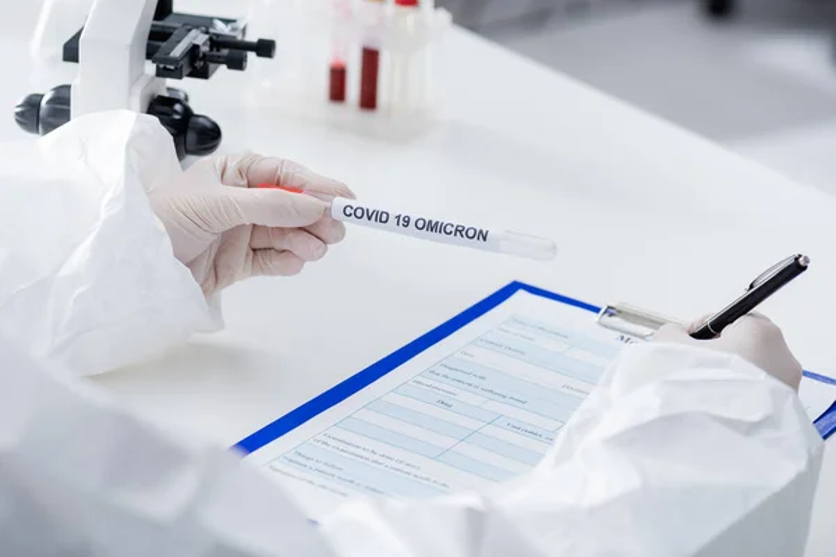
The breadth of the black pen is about 0.4 inches.
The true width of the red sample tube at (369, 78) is 0.4 inches.
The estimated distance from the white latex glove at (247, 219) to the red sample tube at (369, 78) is 11.7 inches.
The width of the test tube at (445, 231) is 0.4 inches.
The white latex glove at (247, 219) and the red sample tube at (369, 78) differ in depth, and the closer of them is the white latex glove.
